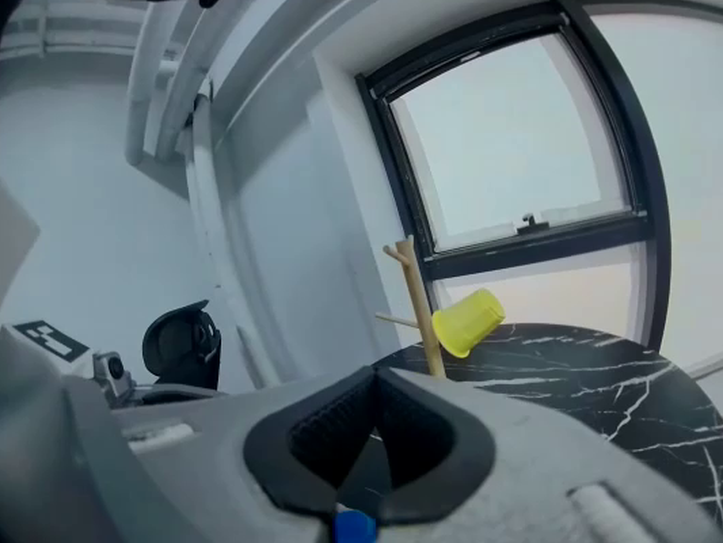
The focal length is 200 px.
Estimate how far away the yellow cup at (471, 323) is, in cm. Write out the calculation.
Actual size ~ 5.8 cm
Opposite edges: (453, 305), (485, 337)
Apparent size = sqrt((485 - 453)**2 + (337 - 305)**2) = 45 px
Depth = focal length * actual size / apparent size = 200 * 5.8 / 45 = 25.8 cm
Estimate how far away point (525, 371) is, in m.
0.35
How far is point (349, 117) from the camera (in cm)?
62.9
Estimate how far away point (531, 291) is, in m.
0.70
